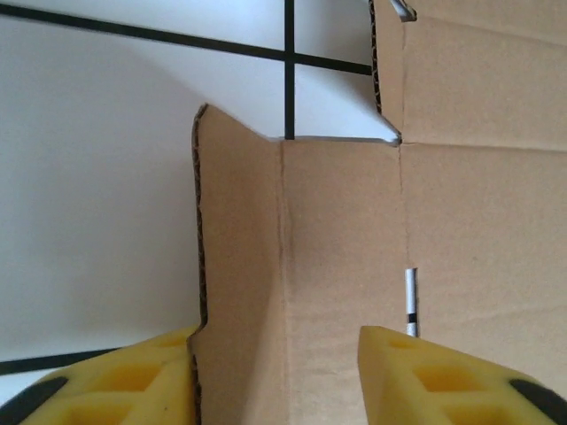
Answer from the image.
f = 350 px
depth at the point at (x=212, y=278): 113 millimeters
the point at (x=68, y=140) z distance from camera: 103 millimeters
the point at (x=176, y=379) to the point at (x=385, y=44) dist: 140 millimeters
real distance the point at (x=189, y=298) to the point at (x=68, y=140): 61 millimeters
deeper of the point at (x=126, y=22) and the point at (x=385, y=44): the point at (x=385, y=44)
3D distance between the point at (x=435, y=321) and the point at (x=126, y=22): 161 millimeters
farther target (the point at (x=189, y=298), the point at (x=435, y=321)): the point at (x=435, y=321)
